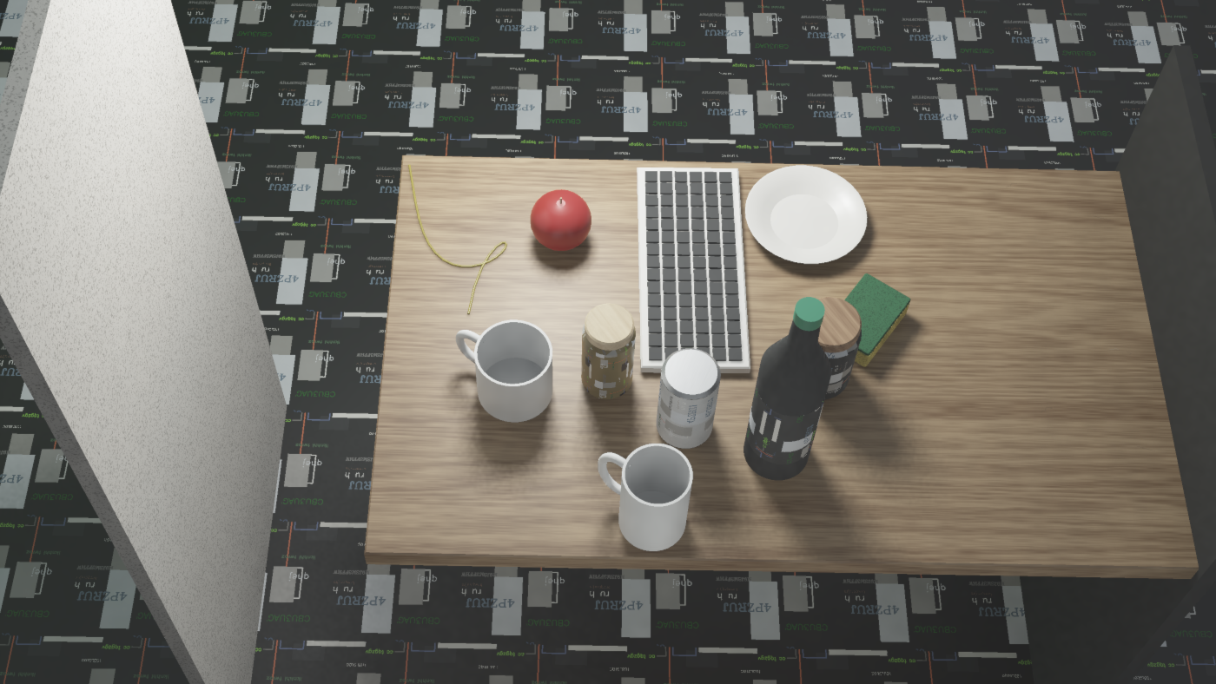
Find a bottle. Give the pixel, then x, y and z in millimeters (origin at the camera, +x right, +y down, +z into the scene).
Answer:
[789, 397], at (190, 59, 1707)

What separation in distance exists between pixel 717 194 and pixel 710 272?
0.12 meters

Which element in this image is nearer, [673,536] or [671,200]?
[673,536]

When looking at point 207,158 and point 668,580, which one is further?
point 668,580

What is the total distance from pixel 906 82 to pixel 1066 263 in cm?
112.6

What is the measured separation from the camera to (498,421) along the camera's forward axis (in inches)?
74.64

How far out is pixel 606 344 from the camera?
1.81 meters

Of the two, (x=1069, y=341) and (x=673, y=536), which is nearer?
(x=673, y=536)

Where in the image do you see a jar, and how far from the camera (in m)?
(608,351), 1.824 m

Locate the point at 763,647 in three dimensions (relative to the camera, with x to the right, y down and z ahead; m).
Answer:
(0.238, 0.466, 2.480)

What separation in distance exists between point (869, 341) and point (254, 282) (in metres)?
1.28

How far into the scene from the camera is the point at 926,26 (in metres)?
3.17

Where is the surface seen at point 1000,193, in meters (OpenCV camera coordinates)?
(0.505, -0.192, 2.093)

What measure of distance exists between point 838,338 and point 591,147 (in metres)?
1.25

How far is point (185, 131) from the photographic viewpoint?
77.28 inches

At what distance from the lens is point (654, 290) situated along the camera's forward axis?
1.98 meters

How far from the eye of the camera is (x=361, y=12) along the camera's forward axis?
3.15 metres

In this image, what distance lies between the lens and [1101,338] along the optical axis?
1978mm

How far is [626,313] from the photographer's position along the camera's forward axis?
1832 mm
